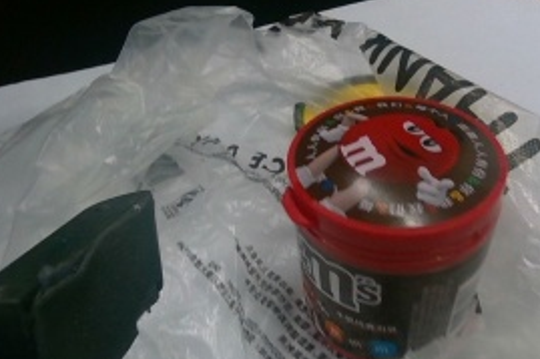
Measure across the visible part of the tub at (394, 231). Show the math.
Physical size ≈ 9.1 cm
Edges: (345, 353), (417, 99)
Apparent size = √((417 - 345)² + (353 - 99)²) = 264 px
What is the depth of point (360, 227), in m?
0.109
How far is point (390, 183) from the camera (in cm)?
11.6
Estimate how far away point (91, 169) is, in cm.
19.2
